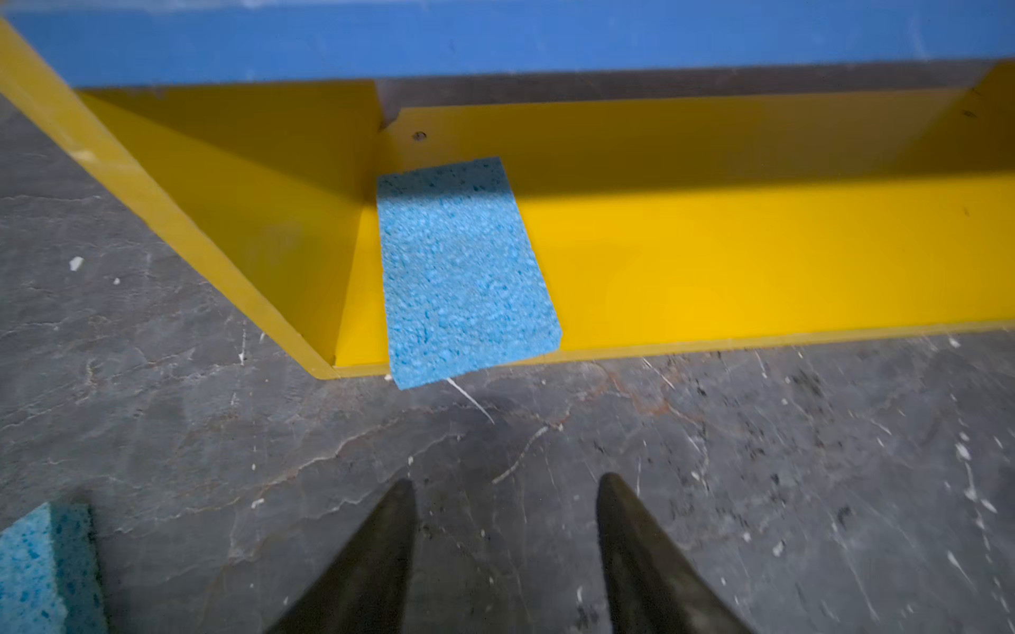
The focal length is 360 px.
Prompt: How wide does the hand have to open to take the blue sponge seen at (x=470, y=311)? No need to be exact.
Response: 7 centimetres

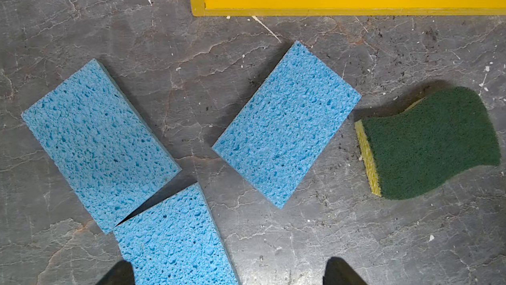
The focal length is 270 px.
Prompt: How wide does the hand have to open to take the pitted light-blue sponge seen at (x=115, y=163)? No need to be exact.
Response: 8 centimetres

